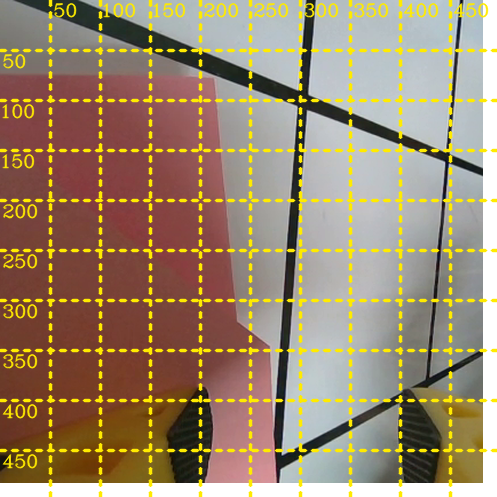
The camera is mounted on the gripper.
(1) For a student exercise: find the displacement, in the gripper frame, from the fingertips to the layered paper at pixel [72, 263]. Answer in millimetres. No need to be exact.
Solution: left by 39mm / up by 35mm / back by 3mm
